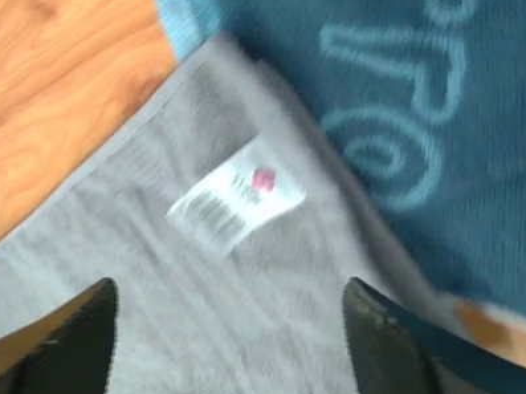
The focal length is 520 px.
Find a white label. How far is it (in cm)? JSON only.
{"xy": [233, 200], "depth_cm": 20.5}
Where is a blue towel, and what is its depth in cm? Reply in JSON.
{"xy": [455, 76], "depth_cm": 15.1}
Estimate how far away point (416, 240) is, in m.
0.187
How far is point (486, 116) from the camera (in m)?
0.150
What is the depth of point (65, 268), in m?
0.366
